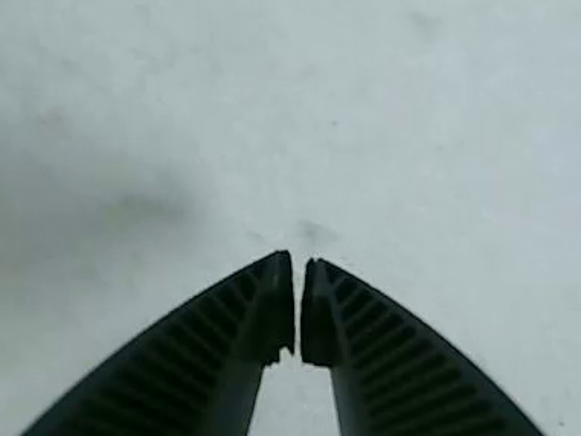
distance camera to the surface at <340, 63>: 16.5cm
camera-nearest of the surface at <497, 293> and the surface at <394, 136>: The surface at <394, 136>
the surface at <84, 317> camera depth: 17.0cm
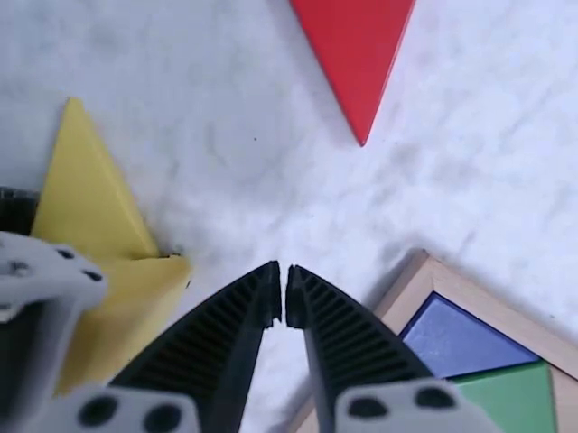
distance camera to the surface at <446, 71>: 13.5cm
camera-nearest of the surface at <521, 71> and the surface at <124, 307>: The surface at <124, 307>
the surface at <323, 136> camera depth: 14.2cm
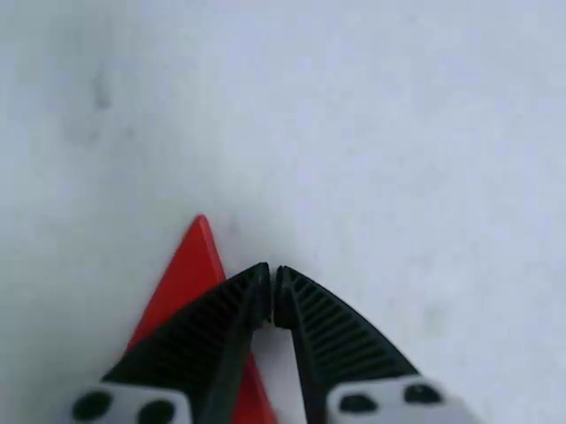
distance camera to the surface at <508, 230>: 14.7cm
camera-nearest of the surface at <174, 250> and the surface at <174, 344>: The surface at <174, 344>
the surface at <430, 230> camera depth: 14.7cm
